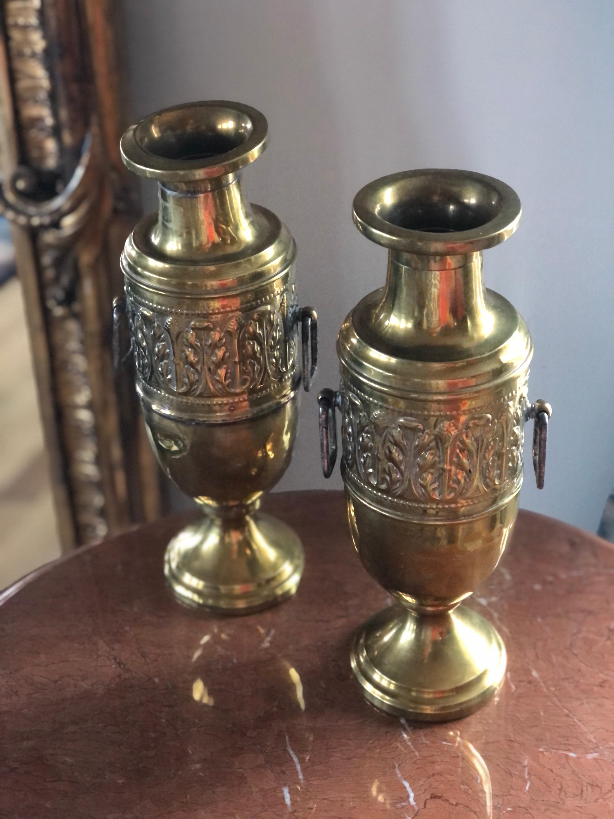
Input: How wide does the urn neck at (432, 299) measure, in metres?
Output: Just about 0.054 m.
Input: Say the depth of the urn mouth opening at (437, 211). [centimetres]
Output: 77.1 cm from the camera.
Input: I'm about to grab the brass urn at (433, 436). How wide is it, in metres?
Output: I'd put it at 0.112 m.
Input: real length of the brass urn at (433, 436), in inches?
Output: Around 11.0 in, longest side.
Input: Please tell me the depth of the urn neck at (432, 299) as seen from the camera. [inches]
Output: 28.9 in or so.
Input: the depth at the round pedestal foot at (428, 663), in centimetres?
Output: The round pedestal foot at (428, 663) sits about 83.8 cm away.
